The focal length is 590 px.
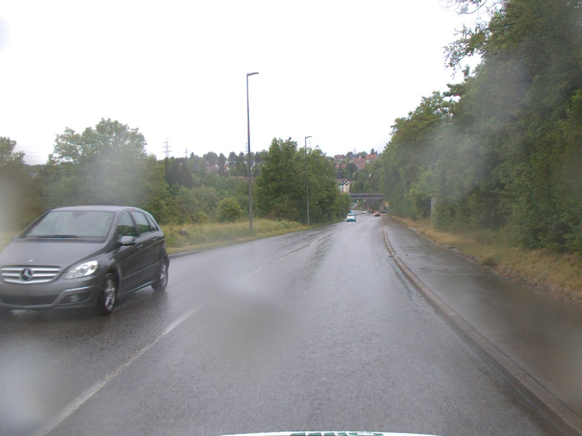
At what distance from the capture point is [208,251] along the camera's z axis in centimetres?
2492

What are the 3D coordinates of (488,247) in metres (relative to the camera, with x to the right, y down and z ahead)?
(6.78, 0.96, 20.01)

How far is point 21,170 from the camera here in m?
70.9

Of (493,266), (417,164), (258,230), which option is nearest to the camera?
(493,266)

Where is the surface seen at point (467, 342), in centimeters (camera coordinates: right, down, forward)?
(212, 143, 701)

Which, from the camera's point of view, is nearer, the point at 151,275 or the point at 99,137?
the point at 151,275

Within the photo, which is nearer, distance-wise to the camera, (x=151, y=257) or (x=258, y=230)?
(x=151, y=257)

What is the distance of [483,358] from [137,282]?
6086 millimetres

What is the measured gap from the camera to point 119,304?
934 centimetres

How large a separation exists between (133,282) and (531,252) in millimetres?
9342

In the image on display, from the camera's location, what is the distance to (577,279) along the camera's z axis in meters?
10.2

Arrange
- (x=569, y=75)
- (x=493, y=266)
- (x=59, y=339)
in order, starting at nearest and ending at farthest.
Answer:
1. (x=59, y=339)
2. (x=569, y=75)
3. (x=493, y=266)

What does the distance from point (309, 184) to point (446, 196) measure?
117 feet

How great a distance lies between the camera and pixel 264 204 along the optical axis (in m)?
68.2

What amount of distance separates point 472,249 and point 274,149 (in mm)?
49148

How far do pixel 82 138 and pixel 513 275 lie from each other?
180 feet

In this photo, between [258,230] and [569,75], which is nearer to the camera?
[569,75]

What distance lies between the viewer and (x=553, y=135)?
1209cm

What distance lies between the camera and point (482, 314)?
825cm

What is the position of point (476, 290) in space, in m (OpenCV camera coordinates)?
(3.42, 1.27, 10.75)

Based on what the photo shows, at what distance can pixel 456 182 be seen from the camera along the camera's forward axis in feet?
85.6

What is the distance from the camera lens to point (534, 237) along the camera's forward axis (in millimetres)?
13350

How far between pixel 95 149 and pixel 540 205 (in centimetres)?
6205
